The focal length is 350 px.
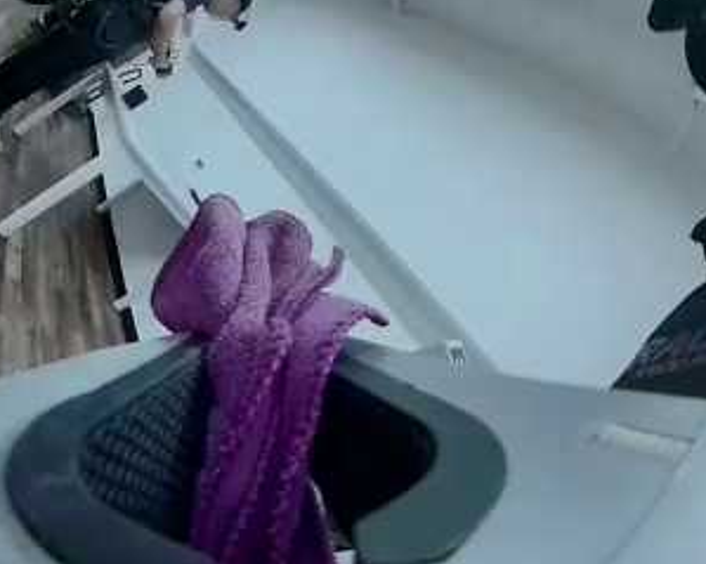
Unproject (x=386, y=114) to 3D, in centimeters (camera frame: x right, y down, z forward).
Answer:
(24.7, -101.3, 209.5)

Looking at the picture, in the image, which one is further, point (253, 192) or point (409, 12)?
point (409, 12)

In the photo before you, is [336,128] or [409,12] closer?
[336,128]

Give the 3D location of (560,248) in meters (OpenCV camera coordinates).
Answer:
(0.952, -0.102, 1.647)

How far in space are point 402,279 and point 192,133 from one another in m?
1.989

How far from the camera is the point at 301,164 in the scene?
2097 millimetres

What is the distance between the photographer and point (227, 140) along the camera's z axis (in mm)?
2364

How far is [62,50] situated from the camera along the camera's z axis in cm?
101.3

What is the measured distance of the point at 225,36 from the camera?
2.806 meters

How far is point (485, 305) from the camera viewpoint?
1.604 m

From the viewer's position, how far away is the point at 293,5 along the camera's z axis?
9.404 ft

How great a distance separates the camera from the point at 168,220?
6.959 feet

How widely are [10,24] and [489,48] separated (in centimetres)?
406.9

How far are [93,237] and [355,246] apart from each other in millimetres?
1696

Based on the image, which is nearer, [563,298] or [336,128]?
[563,298]

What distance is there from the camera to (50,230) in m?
1.460

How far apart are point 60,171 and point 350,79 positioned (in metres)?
2.209
